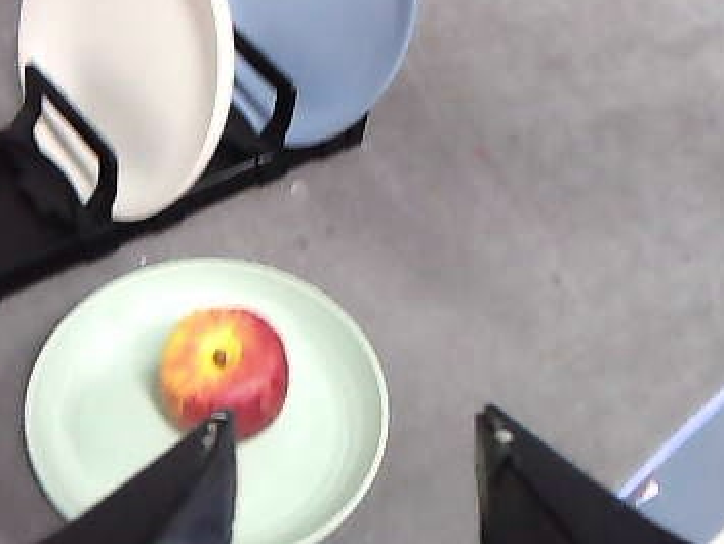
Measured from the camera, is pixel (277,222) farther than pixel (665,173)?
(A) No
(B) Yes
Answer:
A
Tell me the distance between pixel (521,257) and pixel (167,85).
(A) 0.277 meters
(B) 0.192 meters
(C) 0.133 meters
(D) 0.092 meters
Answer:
A
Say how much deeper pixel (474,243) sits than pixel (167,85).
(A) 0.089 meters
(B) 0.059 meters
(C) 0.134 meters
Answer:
A
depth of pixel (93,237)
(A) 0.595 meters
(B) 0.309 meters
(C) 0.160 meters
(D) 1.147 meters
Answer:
A
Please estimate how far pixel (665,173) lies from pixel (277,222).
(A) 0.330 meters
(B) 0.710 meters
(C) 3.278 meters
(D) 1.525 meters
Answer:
A
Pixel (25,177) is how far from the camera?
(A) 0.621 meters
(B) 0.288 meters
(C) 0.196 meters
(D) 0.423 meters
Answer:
A
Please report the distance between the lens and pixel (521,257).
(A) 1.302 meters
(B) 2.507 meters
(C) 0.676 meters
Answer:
C
